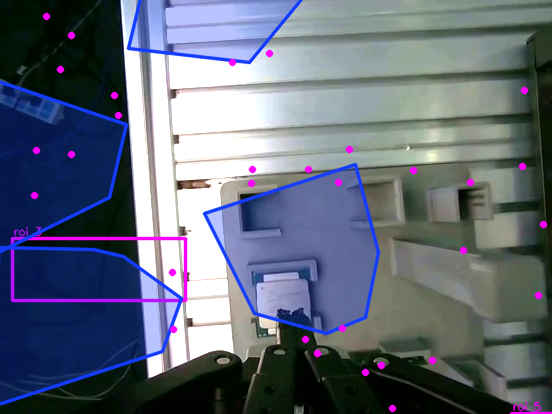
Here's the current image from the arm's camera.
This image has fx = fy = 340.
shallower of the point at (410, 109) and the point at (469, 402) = The point at (469, 402)
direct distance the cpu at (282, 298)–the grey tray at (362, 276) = 7.3 centimetres
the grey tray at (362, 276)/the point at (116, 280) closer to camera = The grey tray at (362, 276)
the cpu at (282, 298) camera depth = 27.6 centimetres
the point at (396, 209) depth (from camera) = 25.8 centimetres
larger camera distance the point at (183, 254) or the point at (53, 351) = The point at (53, 351)
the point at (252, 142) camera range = 29.7 centimetres
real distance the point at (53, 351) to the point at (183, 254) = 113.7 centimetres
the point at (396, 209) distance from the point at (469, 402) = 18.3 centimetres
